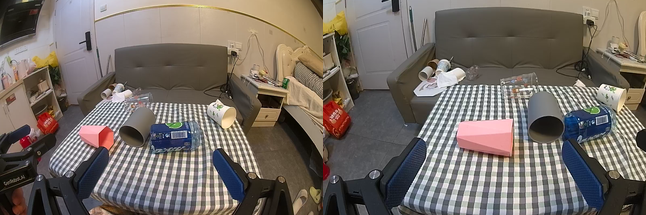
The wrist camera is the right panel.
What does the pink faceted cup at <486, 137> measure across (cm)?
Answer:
~5.7 cm.
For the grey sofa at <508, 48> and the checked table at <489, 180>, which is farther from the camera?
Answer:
The grey sofa.
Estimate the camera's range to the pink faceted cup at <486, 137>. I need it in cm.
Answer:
~26.6 cm.
